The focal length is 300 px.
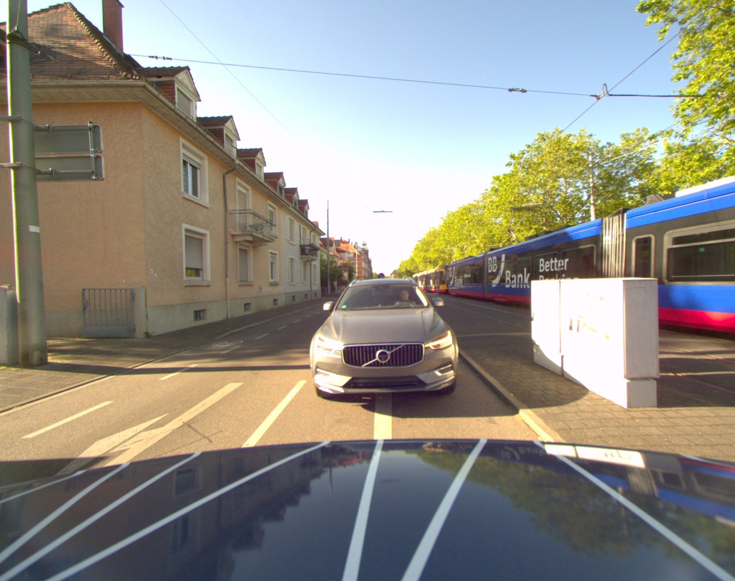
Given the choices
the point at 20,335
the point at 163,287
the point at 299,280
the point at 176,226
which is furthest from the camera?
the point at 299,280

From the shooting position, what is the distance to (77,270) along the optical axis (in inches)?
378

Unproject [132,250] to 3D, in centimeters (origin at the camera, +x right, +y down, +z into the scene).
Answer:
(-707, -123, 954)

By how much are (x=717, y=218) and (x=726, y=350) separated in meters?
2.71

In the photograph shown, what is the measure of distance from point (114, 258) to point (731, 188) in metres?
15.7

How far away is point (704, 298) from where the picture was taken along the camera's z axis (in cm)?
608

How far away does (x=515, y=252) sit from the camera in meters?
14.9

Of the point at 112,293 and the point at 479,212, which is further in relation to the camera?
the point at 479,212

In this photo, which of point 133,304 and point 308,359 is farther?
point 133,304

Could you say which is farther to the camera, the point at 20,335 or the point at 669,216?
the point at 669,216

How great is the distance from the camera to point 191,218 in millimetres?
11896

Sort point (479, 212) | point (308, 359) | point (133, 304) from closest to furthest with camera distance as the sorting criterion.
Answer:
point (308, 359) → point (133, 304) → point (479, 212)

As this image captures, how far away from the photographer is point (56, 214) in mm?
9601

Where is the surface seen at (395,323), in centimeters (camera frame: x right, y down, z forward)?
(41, 47, 434)

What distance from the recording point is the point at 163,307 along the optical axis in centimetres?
1038

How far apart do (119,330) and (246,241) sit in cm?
683

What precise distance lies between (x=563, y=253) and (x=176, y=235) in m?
13.9

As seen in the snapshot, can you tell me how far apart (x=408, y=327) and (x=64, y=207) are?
1153cm

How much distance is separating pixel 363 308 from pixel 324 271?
3281 cm

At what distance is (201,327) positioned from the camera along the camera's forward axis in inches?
485

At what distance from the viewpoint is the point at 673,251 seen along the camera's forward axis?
6722 millimetres

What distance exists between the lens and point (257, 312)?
1768cm

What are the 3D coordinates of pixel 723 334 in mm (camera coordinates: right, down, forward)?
(7181, 883, 5811)
